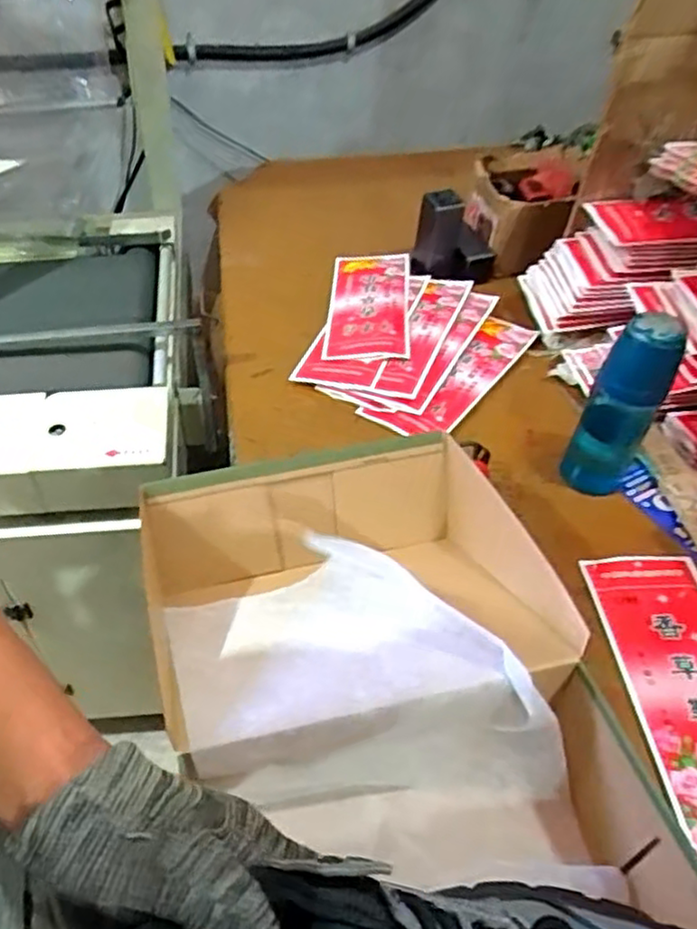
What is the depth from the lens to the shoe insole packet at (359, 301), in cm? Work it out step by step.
Edges: (365, 256), (365, 361)
Actual span across the line of sight ≈ 15.9 cm
Apparent span = 361 - 256 = 105 px
Focal length ≈ 690 px
Depth = focal length × actual span / apparent span = 690 × 15.9 / 105 = 104.5 cm
